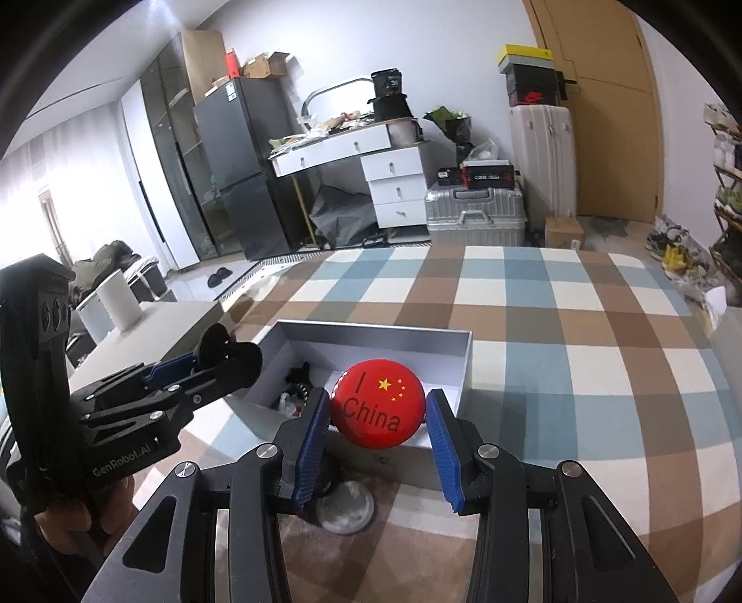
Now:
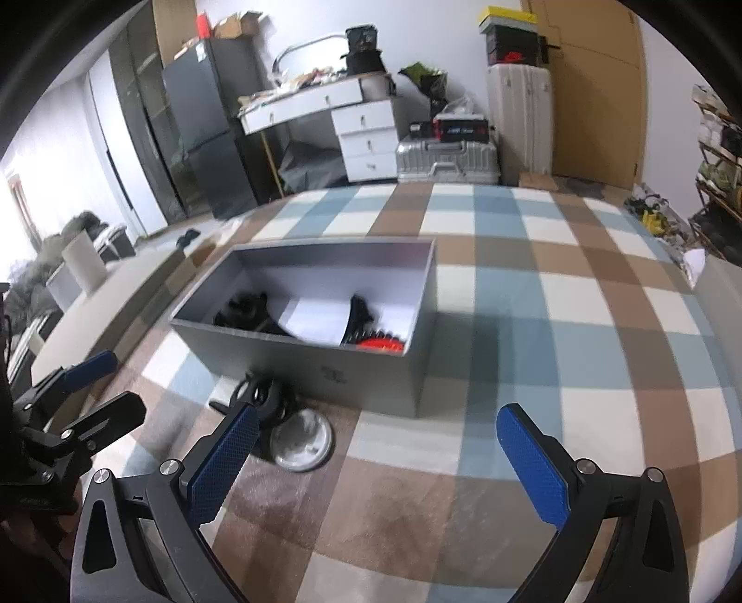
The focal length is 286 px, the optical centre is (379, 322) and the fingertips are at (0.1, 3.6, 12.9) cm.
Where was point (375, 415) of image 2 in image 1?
[413, 487]
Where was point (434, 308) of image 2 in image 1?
[469, 387]
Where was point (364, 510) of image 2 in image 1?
[400, 567]
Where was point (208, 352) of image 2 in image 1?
[254, 420]
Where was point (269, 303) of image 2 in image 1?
[311, 372]
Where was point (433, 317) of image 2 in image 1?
[468, 396]
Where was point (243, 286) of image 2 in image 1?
[287, 356]
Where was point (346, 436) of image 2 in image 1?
[387, 505]
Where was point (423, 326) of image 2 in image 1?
[461, 411]
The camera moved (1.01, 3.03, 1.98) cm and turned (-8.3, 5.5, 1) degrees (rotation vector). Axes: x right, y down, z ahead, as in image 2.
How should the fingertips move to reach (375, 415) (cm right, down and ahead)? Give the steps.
Same point in image 1: (413, 487)
Lens distortion: too large to triangulate
Depth by eye ~ 17.1 cm
Right of the camera ~ -0.3 cm
Down from the camera ~ 5.8 cm
Offset = (right, down, depth) - fingertips = (-0.3, 5.8, 17.1) - (0.1, 3.6, 12.9) = (-0.4, 2.2, 4.2) cm
Would closing now pinch that exact spot? no
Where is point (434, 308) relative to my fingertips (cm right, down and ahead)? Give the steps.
Same point in image 1: (469, 387)
Lens distortion: too large to triangulate
Depth by eye ~ 19.7 cm
Right of the camera = (x - centre x) * depth / focal length = (434 - 379) * 19.7 / 286 = 3.8 cm
Down from the camera = (y - centre y) * depth / focal length = (308 - 322) * 19.7 / 286 = -1.0 cm
Offset = (right, down, depth) - fingertips = (3.8, -1.0, 19.7) - (0.1, 3.6, 12.9) = (3.7, -4.6, 6.8) cm
Would closing now pinch that exact spot? no
